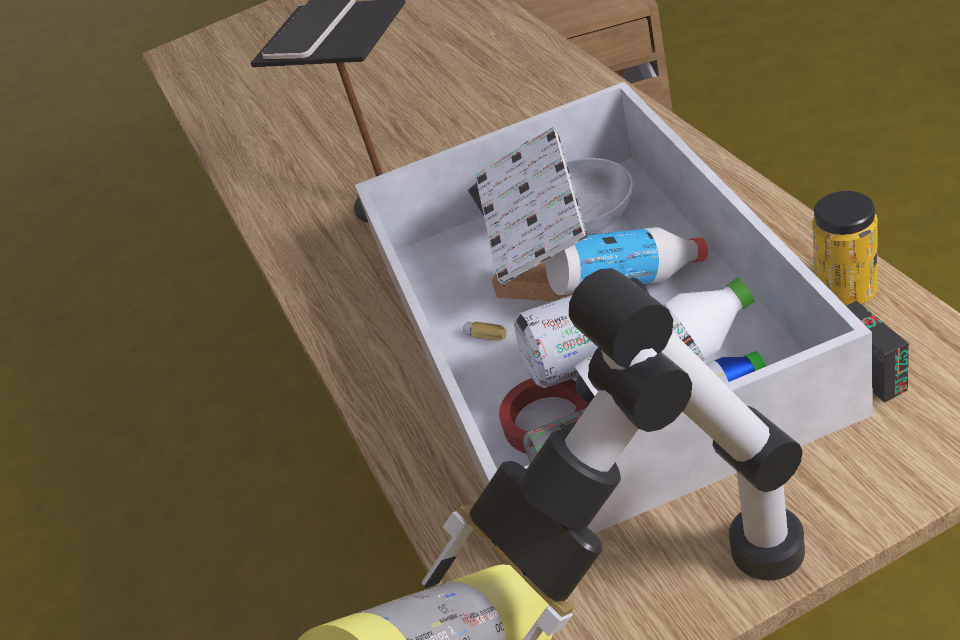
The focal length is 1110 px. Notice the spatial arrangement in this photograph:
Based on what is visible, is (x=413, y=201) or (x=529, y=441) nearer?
(x=529, y=441)

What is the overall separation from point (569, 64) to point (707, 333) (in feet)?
2.915

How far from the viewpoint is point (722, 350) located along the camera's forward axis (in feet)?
4.193

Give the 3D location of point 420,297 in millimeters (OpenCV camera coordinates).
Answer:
(-79, -30, 1481)

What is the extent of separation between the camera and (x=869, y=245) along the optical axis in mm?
1227

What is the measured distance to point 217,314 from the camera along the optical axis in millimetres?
2693

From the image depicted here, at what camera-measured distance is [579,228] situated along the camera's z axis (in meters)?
1.286

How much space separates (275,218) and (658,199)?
593 mm

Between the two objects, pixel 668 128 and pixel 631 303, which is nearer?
pixel 631 303

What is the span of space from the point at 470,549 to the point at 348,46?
2.214 feet

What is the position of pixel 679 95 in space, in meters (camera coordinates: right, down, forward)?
(0.527, -0.593, 2.939)

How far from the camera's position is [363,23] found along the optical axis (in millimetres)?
1478

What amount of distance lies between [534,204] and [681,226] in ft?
0.763

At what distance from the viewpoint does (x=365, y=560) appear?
2.023 m

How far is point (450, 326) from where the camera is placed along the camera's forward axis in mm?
1422

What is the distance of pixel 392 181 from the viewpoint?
1.507 m

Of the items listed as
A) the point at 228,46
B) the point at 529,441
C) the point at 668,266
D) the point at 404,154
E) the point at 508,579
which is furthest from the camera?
the point at 228,46
